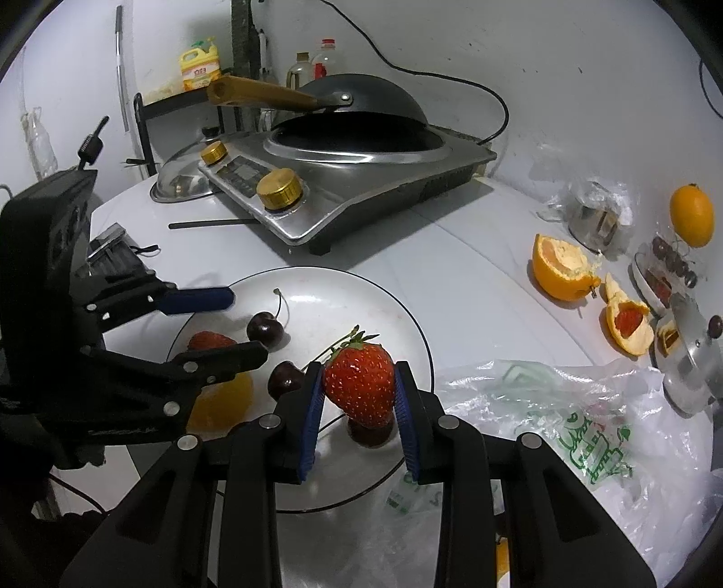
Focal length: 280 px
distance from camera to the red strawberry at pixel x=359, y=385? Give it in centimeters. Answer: 10.6 centimeters
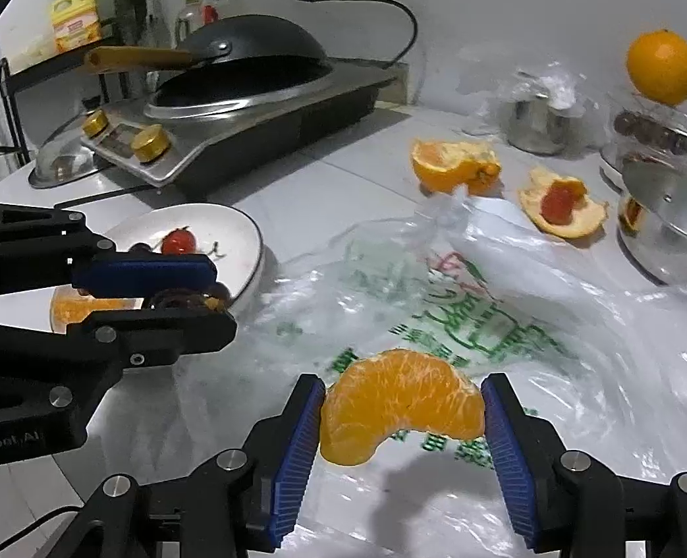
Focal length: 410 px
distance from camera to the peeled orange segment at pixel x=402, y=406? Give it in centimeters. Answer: 11.7 centimeters
